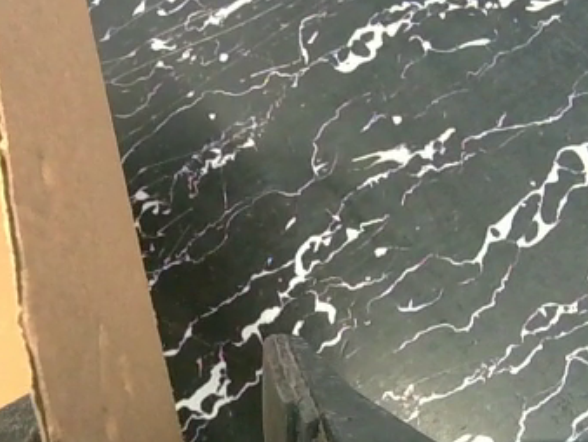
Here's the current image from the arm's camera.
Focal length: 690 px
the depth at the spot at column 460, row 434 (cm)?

Looks like 36.6 cm.

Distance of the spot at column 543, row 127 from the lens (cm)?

That's 43.0 cm.

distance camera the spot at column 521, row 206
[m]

The spot at column 521, row 206 sits about 0.412 m away.

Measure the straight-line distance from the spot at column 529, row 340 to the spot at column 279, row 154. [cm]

It comes to 19.2 cm.

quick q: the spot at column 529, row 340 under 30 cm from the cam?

no

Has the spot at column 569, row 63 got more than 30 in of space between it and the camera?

no

